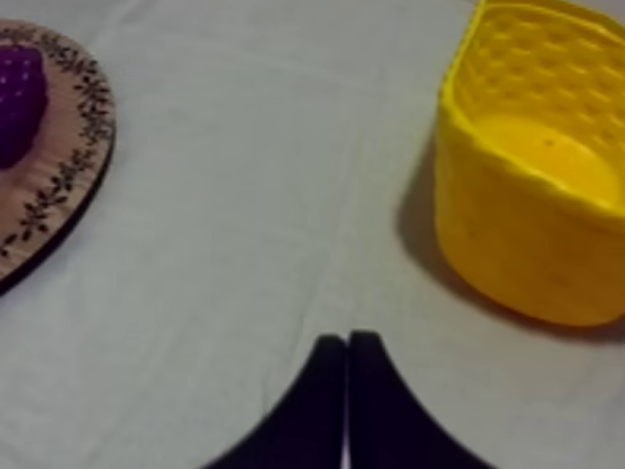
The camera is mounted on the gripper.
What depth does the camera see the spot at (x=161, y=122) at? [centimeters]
40.3 cm
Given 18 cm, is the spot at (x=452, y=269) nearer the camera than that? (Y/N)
N
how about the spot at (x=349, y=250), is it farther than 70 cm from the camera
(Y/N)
N
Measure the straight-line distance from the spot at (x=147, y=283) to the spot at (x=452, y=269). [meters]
0.173 m
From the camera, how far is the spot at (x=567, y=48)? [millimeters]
417 mm
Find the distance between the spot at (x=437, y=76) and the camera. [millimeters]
489 mm
